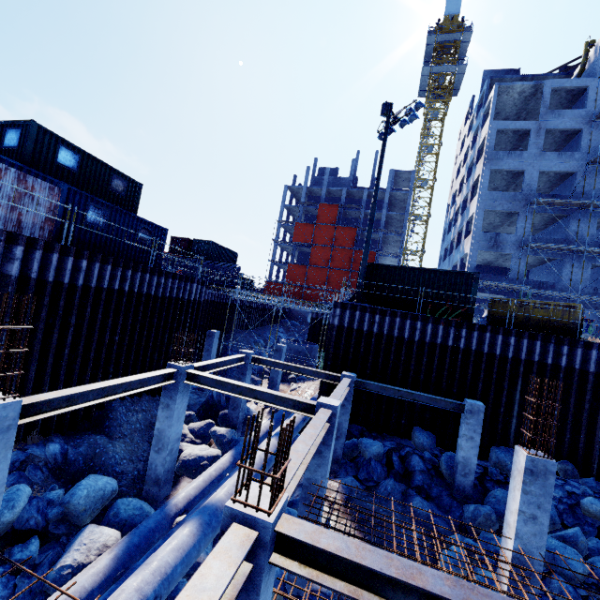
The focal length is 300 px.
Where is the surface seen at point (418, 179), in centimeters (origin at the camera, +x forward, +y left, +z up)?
(4128, -1632, 1658)

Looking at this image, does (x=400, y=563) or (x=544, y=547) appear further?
(x=544, y=547)

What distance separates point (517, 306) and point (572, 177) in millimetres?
22827

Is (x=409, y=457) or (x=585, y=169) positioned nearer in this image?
(x=409, y=457)

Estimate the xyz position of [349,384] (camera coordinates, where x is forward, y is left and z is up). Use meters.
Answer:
(12.96, -2.13, -3.67)

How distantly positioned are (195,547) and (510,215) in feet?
118

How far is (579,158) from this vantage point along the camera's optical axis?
88.4ft

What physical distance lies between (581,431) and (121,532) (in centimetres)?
1718

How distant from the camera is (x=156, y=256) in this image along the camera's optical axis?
17250 mm

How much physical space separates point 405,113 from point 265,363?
15637mm

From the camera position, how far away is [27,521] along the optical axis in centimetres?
689

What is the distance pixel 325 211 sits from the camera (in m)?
55.8

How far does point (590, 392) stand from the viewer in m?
12.7

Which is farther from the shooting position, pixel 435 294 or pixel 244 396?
pixel 435 294

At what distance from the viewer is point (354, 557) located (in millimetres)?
3242

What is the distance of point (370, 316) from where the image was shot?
1543 cm

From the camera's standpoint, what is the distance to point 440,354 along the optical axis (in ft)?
47.3

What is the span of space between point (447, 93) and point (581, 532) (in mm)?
50342

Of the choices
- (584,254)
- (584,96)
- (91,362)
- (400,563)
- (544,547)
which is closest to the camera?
(400,563)

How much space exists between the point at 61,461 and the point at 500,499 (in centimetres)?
1537

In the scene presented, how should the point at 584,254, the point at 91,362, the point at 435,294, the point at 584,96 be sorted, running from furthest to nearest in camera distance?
the point at 584,96 > the point at 584,254 > the point at 435,294 > the point at 91,362

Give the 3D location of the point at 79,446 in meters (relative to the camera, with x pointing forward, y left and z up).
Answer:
(10.57, 7.78, -5.17)

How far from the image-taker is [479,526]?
407 inches
